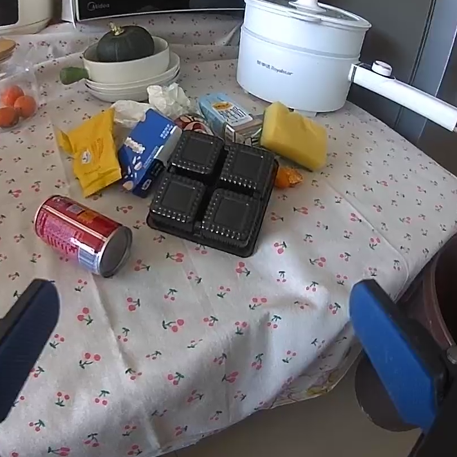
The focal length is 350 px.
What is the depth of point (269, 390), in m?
0.277
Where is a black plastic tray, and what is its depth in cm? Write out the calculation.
Pixel: (213, 193)
Edges: (161, 176), (266, 206)
Size in pixels = √((266 − 161)² + (206 − 176)²) = 109 px
Physical size ≈ 10.9 cm
Distance from the camera = focal length × physical size / size in pixels = 350 × 10.9 / 109 = 35.0 cm
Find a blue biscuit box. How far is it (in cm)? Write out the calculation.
Pixel: (150, 142)
Edges: (123, 187), (167, 118)
Size in pixels = √((167 − 123)² + (187 − 118)²) = 82 px
Physical size ≈ 9.1 cm
Distance from the camera = focal length × physical size / size in pixels = 350 × 9.1 / 82 = 38.8 cm
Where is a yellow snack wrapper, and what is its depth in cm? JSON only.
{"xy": [88, 142], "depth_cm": 42.9}
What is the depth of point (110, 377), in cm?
22.9
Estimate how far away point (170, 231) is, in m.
0.351
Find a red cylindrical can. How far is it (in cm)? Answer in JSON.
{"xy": [78, 231], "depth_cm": 28.6}
